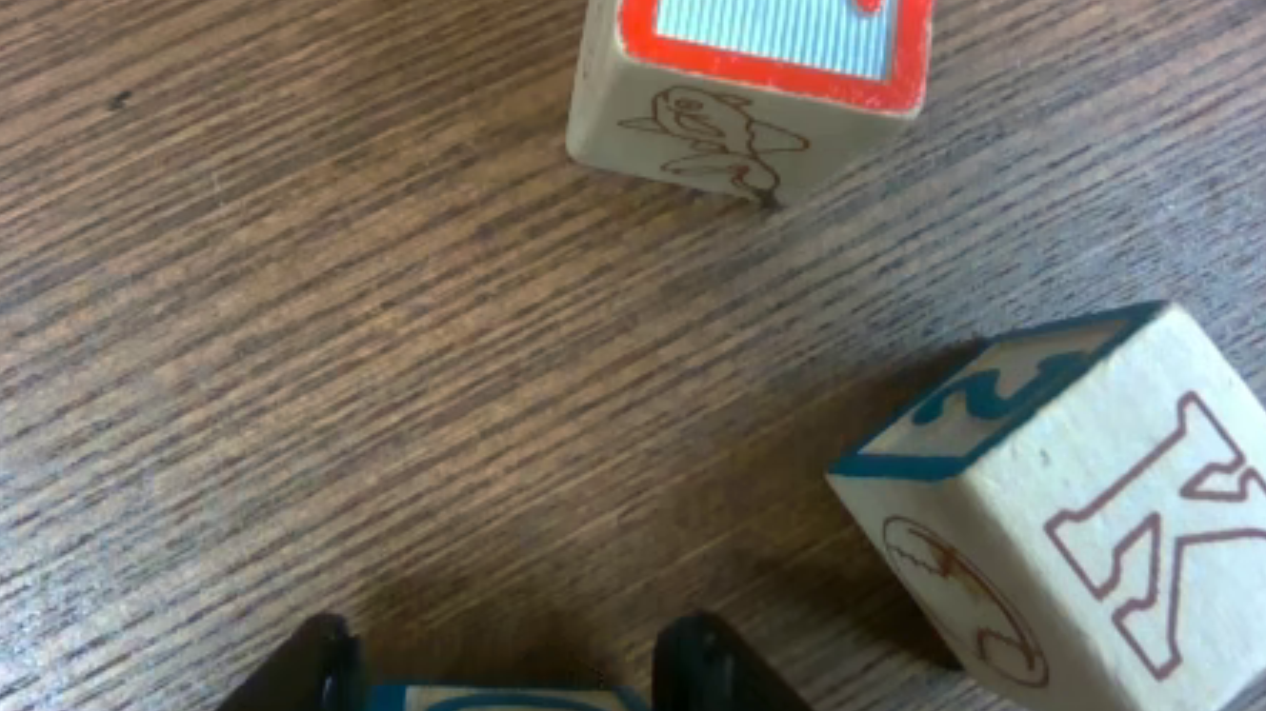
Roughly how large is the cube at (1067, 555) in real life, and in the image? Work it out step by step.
True size ≈ 3.9 cm
Edge pixels: (950, 648), (1259, 403)
Size in pixels = √((1259 - 950)² + (648 - 403)²) = 394 px
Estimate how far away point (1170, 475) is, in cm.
8.2
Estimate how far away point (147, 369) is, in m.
0.108
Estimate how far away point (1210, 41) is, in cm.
12.8
